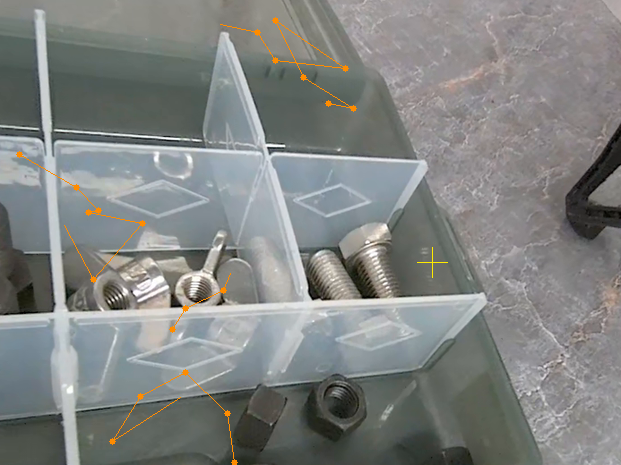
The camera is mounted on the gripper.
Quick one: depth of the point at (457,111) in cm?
40.0

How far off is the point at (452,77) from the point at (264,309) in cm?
28.6

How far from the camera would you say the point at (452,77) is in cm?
42.2

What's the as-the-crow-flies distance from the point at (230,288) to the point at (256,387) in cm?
3.8

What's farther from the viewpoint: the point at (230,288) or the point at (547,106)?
point at (547,106)

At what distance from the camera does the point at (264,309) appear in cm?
18.7

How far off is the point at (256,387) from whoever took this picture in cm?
23.1

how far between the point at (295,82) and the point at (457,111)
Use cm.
14.6

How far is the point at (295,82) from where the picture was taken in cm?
29.6

